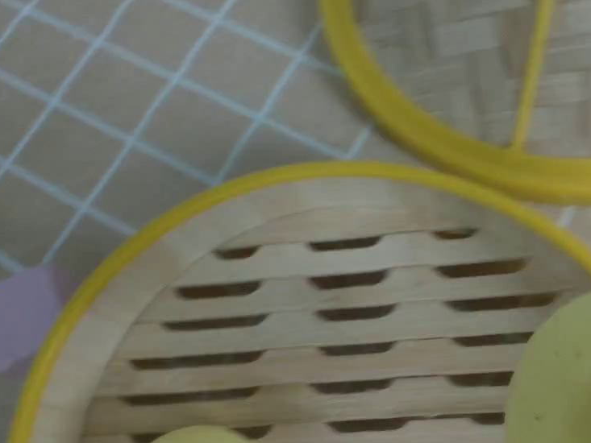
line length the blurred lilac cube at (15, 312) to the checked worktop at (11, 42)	18.7 centimetres
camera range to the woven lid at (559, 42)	29.9 centimetres
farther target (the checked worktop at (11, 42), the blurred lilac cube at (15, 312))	the checked worktop
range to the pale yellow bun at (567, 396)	12.0 centimetres
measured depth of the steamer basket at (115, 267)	27.1 centimetres
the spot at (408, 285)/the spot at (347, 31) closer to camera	the spot at (408, 285)
